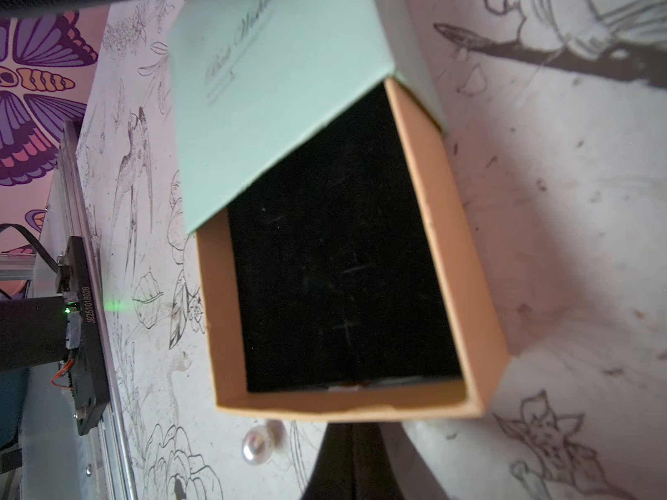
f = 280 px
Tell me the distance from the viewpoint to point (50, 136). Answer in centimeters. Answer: 47 centimeters.
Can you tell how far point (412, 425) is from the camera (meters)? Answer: 0.09 meters.
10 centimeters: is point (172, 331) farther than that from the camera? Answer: Yep.
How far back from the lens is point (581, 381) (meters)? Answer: 0.06 meters.
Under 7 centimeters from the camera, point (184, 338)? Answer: Nope.
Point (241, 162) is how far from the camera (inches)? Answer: 4 inches.
